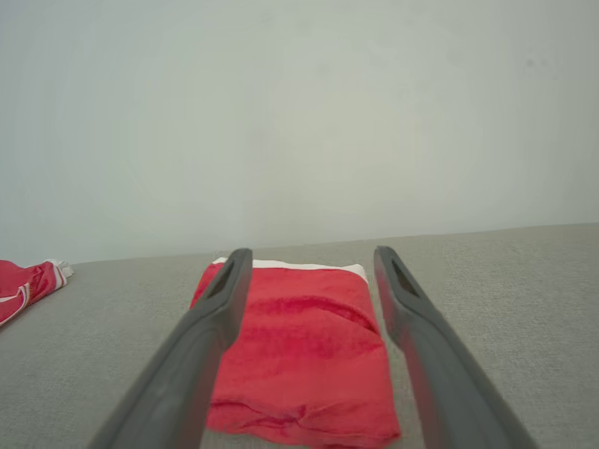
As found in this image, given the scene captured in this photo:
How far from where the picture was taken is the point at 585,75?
42.9cm

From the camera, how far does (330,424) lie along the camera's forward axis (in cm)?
16.3

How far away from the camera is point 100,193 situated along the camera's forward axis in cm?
72.9

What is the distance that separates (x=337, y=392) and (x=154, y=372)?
0.145 metres

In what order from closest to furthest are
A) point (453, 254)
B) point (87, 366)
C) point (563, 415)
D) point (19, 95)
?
point (563, 415) → point (87, 366) → point (453, 254) → point (19, 95)

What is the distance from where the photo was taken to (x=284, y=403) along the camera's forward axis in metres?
0.175

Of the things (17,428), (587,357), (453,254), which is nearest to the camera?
(587,357)

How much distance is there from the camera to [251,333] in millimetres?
228

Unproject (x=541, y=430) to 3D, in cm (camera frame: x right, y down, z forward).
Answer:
(15.0, 12.8, 16.1)

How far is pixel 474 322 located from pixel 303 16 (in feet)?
1.656

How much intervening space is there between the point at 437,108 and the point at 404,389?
45.6cm

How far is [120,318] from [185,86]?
0.426 meters

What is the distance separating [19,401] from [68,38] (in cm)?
63.4

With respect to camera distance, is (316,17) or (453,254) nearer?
(453,254)

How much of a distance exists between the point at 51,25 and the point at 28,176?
350 mm

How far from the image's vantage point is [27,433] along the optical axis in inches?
9.74

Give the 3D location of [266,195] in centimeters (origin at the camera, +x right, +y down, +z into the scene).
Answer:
(-6.5, -5.9, 63.4)

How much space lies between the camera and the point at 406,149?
1.759ft

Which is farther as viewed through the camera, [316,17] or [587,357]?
[316,17]

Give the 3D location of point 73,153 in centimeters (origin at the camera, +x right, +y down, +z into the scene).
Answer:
(-49.1, -15.5, 70.2)

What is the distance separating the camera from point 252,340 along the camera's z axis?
0.223 metres

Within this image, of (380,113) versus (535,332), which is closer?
(535,332)

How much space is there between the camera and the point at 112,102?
63.4 centimetres
